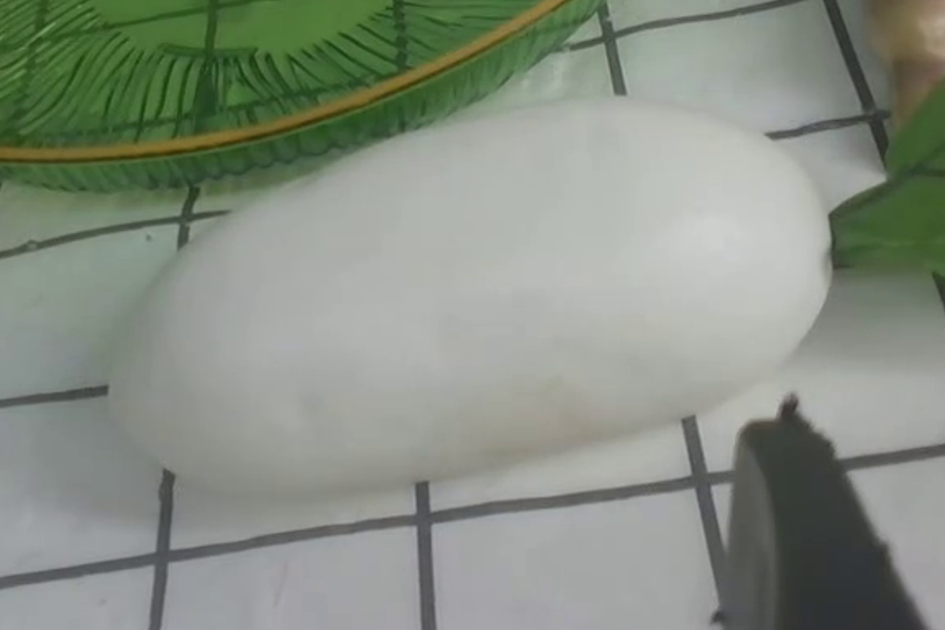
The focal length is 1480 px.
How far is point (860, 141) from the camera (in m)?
0.292
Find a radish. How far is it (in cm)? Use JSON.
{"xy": [535, 276], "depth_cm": 23.1}
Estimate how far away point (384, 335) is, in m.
0.234
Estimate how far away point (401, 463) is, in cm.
24.5
